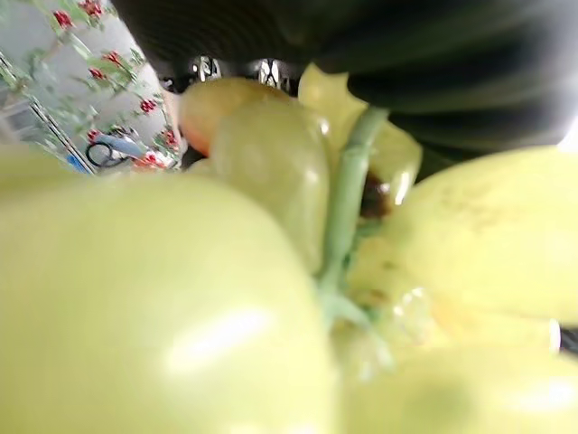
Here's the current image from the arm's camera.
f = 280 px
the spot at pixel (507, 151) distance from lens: 2.9 inches
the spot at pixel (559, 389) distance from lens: 3.0 inches
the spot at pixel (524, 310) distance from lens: 3.4 inches
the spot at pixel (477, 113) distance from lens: 2.4 inches
